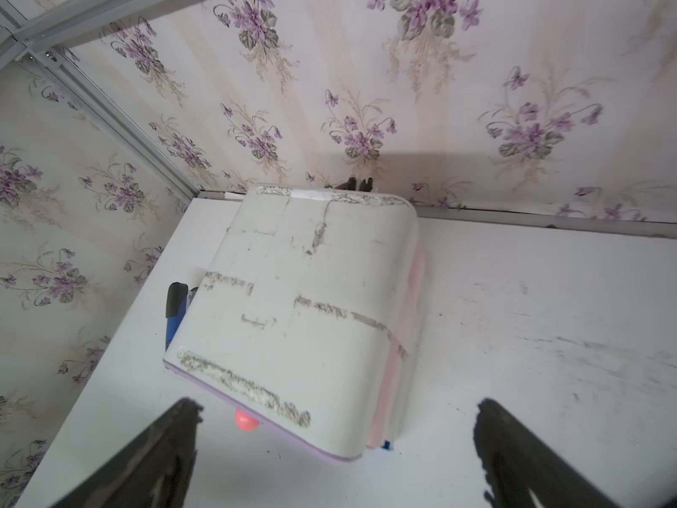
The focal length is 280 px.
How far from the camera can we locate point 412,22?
1.048 ft

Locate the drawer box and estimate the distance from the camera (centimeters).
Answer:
(308, 307), 23.2 centimeters

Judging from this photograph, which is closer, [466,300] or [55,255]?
[466,300]

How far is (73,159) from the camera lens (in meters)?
0.554

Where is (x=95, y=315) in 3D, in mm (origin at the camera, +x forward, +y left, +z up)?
(622, 546, -128)

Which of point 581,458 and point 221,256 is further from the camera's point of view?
point 581,458

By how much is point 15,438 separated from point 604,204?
108.8cm

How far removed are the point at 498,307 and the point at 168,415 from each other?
0.425 metres

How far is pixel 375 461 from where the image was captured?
364mm

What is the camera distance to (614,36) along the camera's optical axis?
0.948 feet

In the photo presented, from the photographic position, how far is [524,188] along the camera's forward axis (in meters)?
0.446

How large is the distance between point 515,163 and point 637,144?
0.123 m

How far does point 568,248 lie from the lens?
0.417 metres

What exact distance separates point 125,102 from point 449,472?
79.7 centimetres

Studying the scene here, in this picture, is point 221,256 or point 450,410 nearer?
point 221,256

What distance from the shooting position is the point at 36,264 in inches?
20.77

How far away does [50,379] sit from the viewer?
1.854ft

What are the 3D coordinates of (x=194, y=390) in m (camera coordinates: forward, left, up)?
(0.486, 0.249, -0.220)
